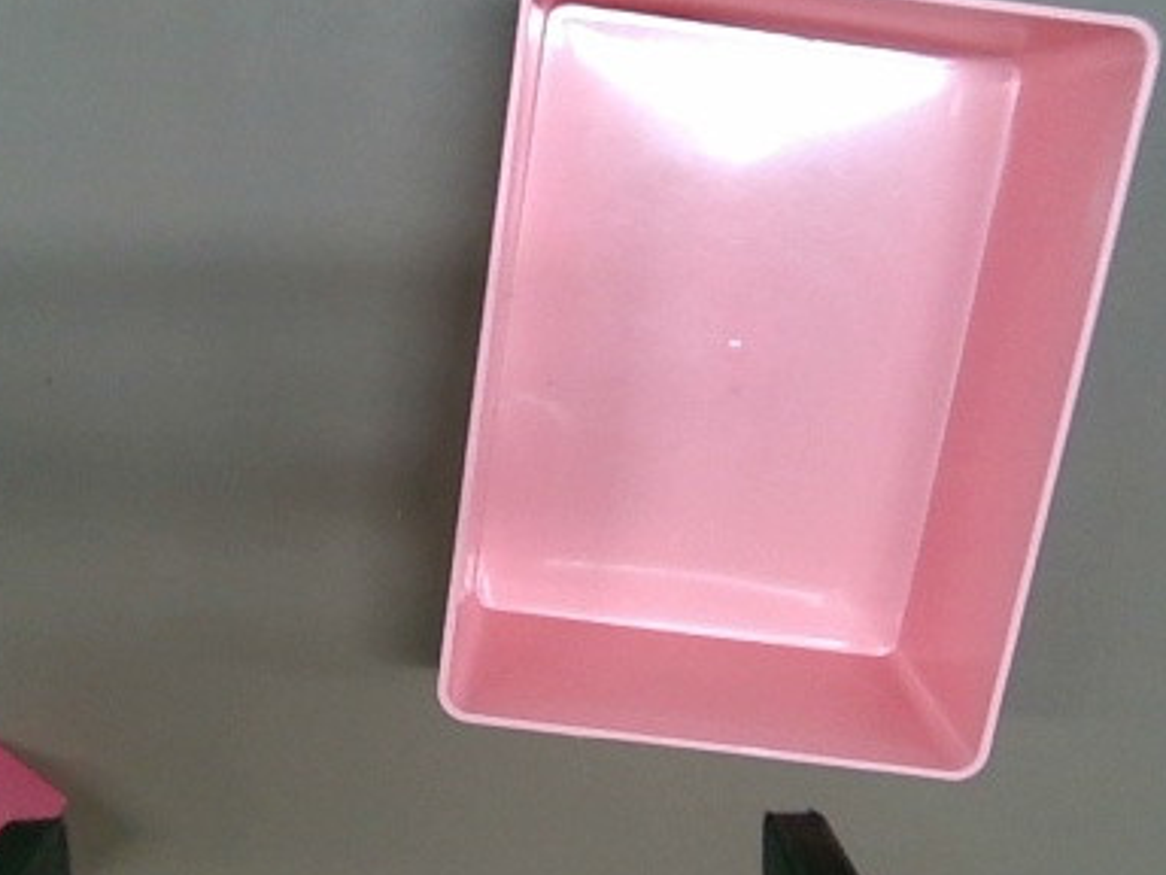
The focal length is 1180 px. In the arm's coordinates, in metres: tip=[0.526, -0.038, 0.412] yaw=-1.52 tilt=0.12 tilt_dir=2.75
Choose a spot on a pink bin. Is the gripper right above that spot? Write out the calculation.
Pink bin: pixel (809, 208)
Spot straight below the gripper: (510, 332)
Error right in the picture ~ 0.141 m
Error up in the picture ~ 0.059 m
Picture right, in the arm's axes = (cos(yaw), sin(yaw)) = (cos(-1.52), sin(-1.52)) = (0.051, -0.999)
Picture up, in the arm's axes = (-sin(yaw), cos(yaw)) = (0.999, 0.051)
Move = error right * picture right + error up * picture up = 0.141 * (0.051, -0.999) + 0.059 * (0.999, 0.051) = (0.066, -0.138) m
New position = tip + move = (0.526, -0.038) + (0.066, -0.138) = (0.592, -0.176) m
Length of the move = sqrt(0.066**2 + (-0.138)**2) = 0.153 m
Lined up (within 0.02 m)? 0.153 >= 0.02, so no
